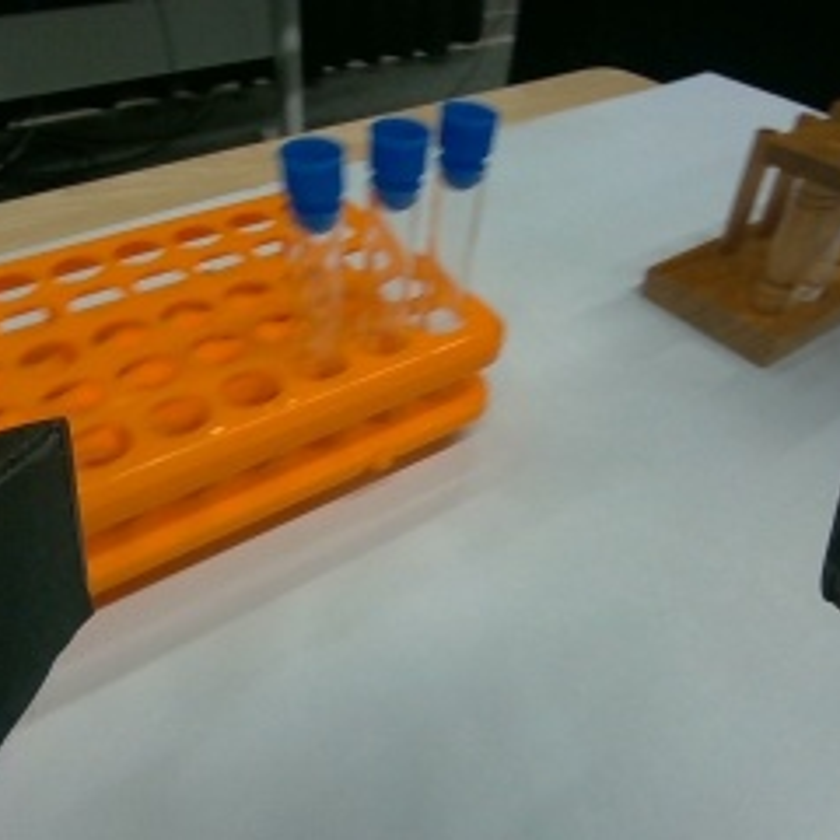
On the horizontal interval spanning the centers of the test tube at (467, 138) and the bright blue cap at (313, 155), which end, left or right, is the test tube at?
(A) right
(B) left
(A) right

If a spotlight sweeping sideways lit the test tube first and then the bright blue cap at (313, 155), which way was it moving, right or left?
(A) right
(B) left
(B) left

